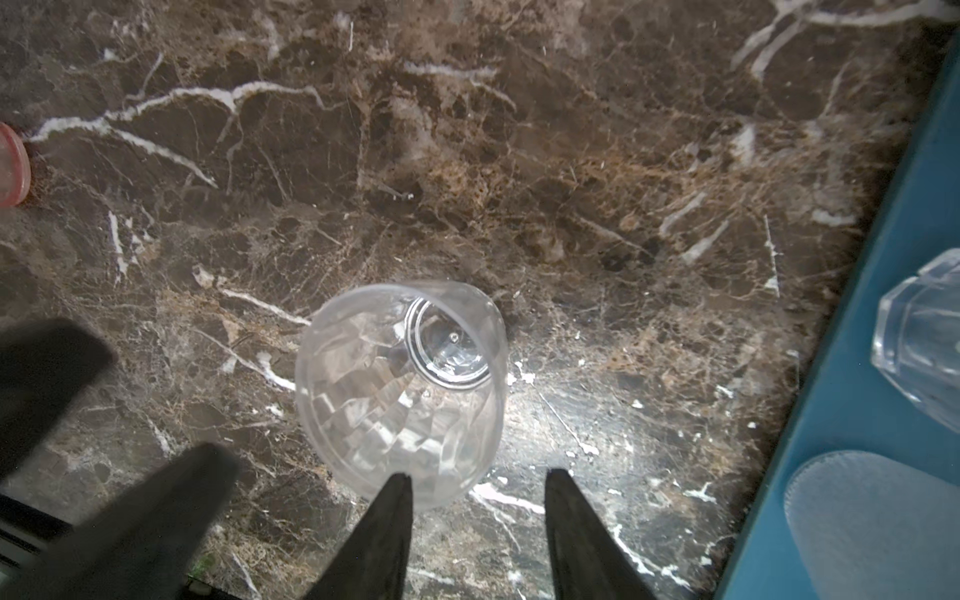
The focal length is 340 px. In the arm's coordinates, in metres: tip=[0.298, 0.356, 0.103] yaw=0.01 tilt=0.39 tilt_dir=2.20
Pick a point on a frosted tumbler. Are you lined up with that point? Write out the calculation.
Frosted tumbler: pixel (421, 353)
Spot straight below the gripper: (518, 373)
Error right in the picture ≈ -0.054 m
Error up in the picture ≈ 0.008 m
Picture right, in the arm's axes = (cos(yaw), sin(yaw)) = (cos(0.01), sin(0.01)) = (1.000, 0.010)
Picture up, in the arm's axes = (-sin(yaw), cos(yaw)) = (-0.010, 1.000)
Move = error right × picture right + error up × picture up = -0.054 × (1.000, 0.010) + 0.008 × (-0.010, 1.000) = (-0.054, 0.007) m
Goal = tip + move = (0.298, 0.356) + (-0.054, 0.007) = (0.244, 0.363) m
Length of the move = √((-0.054)² + 0.007²) = 0.054 m
Lined up (within 0.02 m)? 0.054 ≥ 0.02, so no
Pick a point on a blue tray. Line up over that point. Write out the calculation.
Blue tray: pixel (851, 411)
Spot straight below the gripper: (518, 373)
Error right in the picture ≈ 0.145 m
Error up in the picture ≈ 0.000 m
Picture right, in the arm's axes = (cos(yaw), sin(yaw)) = (cos(0.01), sin(0.01)) = (1.000, 0.010)
Picture up, in the arm's axes = (-sin(yaw), cos(yaw)) = (-0.010, 1.000)
Move = error right × picture right + error up × picture up = 0.145 × (1.000, 0.010) + 0.000 × (-0.010, 1.000) = (0.145, 0.001) m
Goal = tip + move = (0.298, 0.356) + (0.145, 0.001) = (0.443, 0.357) m
Length of the move = √(0.145² + 0.001²) = 0.145 m
Lined up before moving (within 0.02 m)? 0.145 ≥ 0.02, so no
